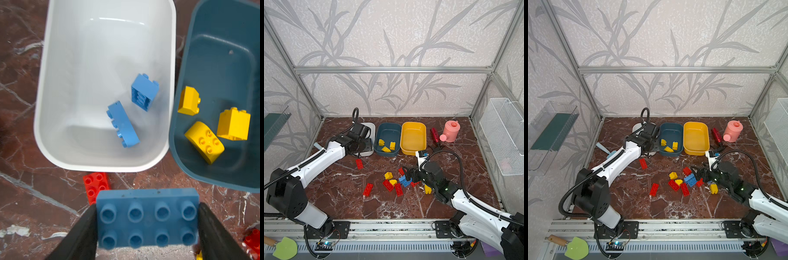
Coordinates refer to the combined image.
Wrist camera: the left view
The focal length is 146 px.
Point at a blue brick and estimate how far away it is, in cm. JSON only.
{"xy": [147, 224], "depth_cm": 8.9}
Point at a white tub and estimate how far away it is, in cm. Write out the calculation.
Location: (98, 167)
Opposite edges: (38, 83), (174, 86)
Apparent size = √((174 - 38)² + (86 - 83)²) = 136 px
Real size ≈ 16.4 cm
Distance from the camera = focal length · real size / apparent size = 146 · 16.4 / 136 = 17.6 cm
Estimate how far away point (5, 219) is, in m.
0.21
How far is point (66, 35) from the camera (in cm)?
21.1
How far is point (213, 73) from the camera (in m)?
0.26
